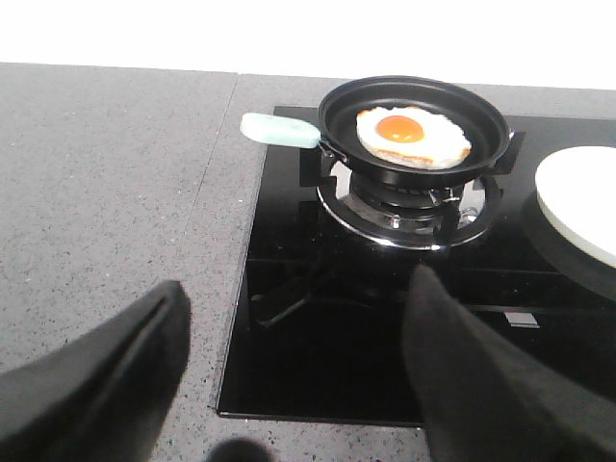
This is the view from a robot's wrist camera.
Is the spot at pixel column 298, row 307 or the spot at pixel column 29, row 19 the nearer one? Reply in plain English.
Closer: the spot at pixel column 298, row 307
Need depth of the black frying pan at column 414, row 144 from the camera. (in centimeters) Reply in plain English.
Maybe 40.7 cm.
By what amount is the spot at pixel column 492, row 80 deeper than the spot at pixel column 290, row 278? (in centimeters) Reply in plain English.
Around 30.9 cm deeper.
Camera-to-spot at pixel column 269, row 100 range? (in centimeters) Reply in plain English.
I'd estimate 63.0 cm.
